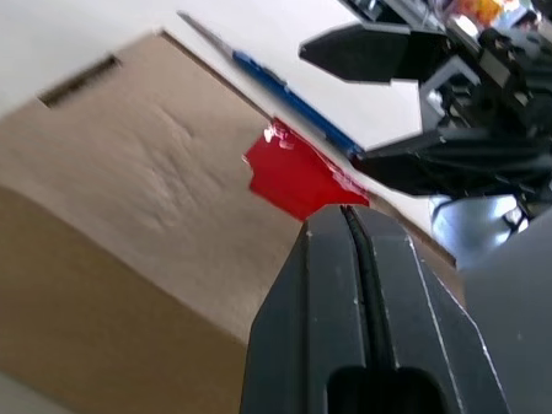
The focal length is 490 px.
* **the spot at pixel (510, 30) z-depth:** 20 centimetres
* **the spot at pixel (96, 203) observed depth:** 9 centimetres
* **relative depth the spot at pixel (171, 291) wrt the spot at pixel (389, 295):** 3 centimetres
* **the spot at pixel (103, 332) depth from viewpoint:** 10 centimetres
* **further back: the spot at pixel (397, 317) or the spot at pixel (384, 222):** The spot at pixel (384, 222)
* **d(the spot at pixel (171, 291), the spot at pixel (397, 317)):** 5 centimetres
